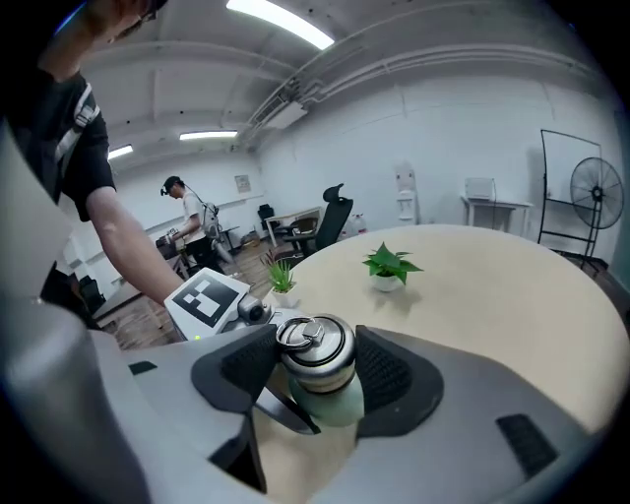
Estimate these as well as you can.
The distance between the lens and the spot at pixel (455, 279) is 27 cm.
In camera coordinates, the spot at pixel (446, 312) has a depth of 21 cm.
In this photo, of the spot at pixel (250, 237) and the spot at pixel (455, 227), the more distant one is the spot at pixel (250, 237).
